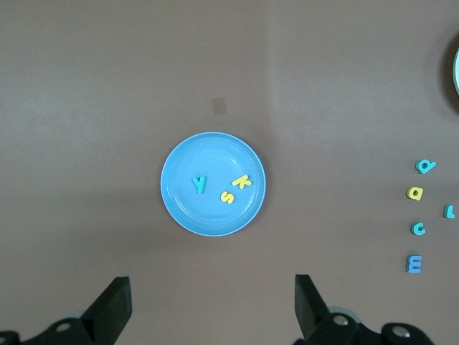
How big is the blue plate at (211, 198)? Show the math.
Physical size ≈ 19.6 cm
Opposite edges: (213, 132), (213, 236)
Size in the image = 236 - 132 = 104 px
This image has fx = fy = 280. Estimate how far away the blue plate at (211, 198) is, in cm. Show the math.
Distance from the camera = focal length × physical size / size in the image = 280 × 19.6 / 104 = 52.8 cm
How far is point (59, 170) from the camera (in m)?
0.542
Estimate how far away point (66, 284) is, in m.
0.568
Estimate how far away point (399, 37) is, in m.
0.511
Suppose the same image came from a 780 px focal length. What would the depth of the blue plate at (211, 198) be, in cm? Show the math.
Distance from the camera = focal length × physical size / size in the image = 780 × 19.6 / 104 = 147.0 cm
